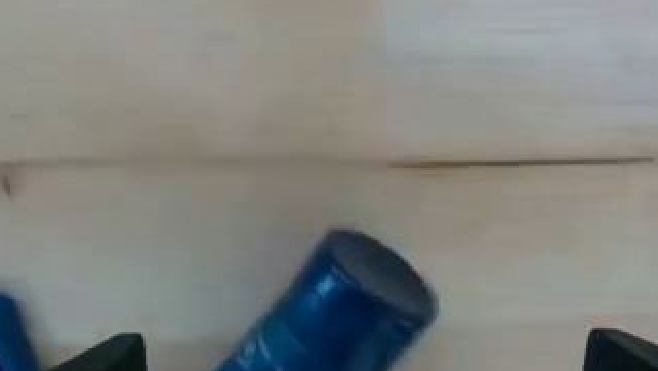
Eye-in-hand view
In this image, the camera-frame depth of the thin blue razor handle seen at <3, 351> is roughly 5.9 inches.
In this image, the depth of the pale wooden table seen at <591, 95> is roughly 5.8 inches.
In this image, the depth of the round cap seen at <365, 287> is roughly 5.0 inches.
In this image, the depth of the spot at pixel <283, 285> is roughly 6.1 inches.
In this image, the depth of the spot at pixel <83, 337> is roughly 6.1 inches.
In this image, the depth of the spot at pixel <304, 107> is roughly 5.7 inches.
